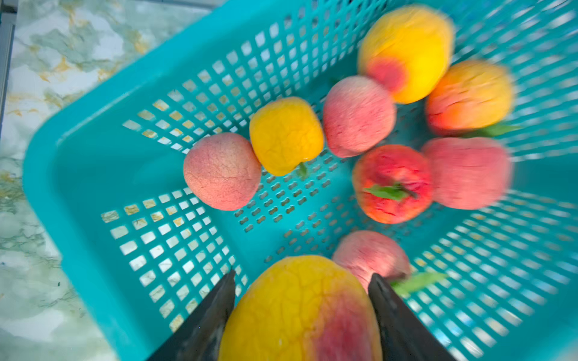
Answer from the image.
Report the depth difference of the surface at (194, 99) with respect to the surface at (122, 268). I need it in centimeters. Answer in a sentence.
The surface at (194, 99) is 2.8 centimeters farther back.
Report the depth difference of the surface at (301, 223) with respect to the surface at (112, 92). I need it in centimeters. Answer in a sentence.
The surface at (301, 223) is 10.2 centimeters farther back.
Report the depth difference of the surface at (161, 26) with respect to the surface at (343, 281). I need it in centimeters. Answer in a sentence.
The surface at (161, 26) is 12.8 centimeters farther back.
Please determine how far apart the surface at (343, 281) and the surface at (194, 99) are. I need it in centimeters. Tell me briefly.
13.5 centimeters or so.
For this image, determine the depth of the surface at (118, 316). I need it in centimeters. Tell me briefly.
10.1 centimeters.
